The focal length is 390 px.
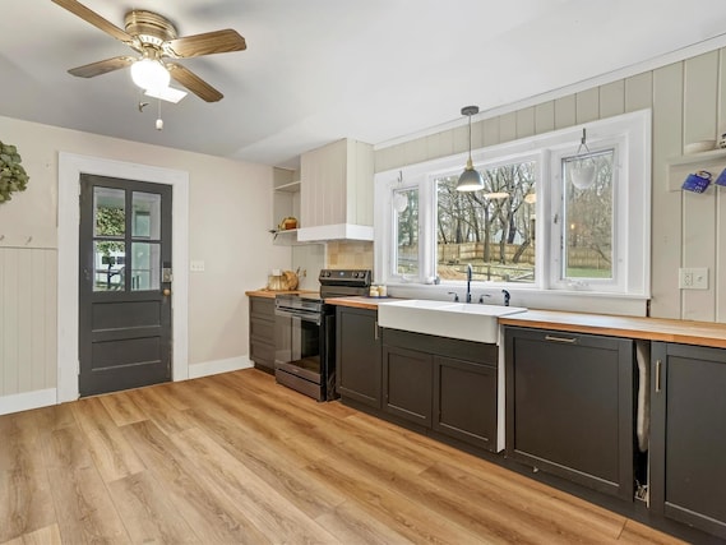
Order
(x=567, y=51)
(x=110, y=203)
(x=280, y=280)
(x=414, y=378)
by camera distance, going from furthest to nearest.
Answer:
(x=280, y=280)
(x=110, y=203)
(x=414, y=378)
(x=567, y=51)

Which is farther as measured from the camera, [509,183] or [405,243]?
[405,243]

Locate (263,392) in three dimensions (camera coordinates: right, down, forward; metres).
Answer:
(-0.93, 1.11, 3.60)

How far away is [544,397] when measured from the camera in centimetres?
213

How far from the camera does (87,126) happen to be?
3237mm

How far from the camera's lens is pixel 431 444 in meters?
2.62

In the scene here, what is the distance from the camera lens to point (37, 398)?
10.3 feet

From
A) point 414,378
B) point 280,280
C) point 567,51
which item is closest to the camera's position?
point 567,51

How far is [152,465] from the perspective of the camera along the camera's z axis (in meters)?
2.26

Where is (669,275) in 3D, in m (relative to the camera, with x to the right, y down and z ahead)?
(1.70, 0.01, 2.26)

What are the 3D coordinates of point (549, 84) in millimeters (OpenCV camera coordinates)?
(1181, -1194, 2549)

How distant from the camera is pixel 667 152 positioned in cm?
228

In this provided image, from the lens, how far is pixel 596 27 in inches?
77.0

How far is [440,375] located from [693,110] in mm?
2038

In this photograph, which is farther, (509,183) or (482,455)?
(509,183)

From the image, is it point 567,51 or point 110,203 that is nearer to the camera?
point 567,51

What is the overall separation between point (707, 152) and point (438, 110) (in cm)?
160

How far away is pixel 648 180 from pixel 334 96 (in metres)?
2.00

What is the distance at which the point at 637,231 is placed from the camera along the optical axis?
2373mm

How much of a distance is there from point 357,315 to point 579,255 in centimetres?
162

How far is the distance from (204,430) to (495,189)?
2840 millimetres

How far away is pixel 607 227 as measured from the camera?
8.36 ft

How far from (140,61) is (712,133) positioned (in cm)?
292
